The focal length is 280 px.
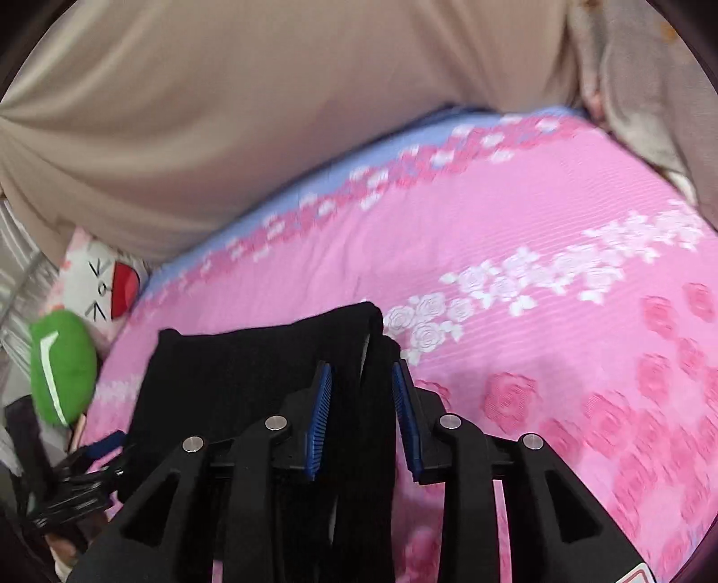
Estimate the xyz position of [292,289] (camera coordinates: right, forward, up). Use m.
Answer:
(-0.080, 0.326, 0.011)

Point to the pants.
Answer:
(252, 373)

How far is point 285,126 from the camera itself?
15.20 inches

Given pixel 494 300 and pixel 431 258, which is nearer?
pixel 494 300

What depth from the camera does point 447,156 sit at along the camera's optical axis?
0.370 meters

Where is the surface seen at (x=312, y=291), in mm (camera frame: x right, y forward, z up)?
(-52, 304, 7)

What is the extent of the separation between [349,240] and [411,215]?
8.2cm

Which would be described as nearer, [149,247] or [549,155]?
[549,155]

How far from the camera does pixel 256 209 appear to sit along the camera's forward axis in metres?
0.591

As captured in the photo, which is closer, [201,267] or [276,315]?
[276,315]

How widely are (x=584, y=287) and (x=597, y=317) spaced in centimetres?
2.9

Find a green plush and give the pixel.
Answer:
(63, 364)

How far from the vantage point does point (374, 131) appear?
1.476ft

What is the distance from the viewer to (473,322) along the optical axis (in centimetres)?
19.0

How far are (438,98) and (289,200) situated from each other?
0.359 metres

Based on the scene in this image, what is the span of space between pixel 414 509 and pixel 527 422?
0.083 metres

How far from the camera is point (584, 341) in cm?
13.8

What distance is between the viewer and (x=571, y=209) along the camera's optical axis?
0.210 m

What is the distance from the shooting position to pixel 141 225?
0.559m
